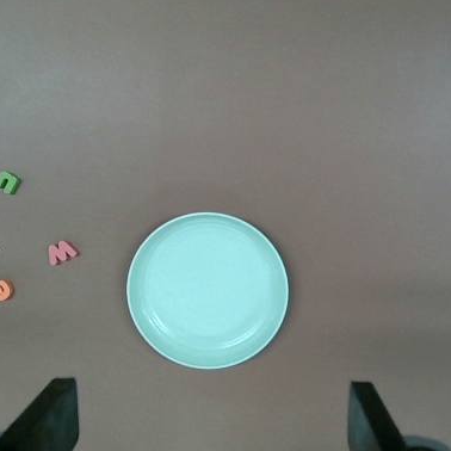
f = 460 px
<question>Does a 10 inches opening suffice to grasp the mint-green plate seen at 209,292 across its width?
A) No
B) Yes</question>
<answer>B) Yes</answer>
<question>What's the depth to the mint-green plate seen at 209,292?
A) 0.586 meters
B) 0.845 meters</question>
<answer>A) 0.586 meters</answer>
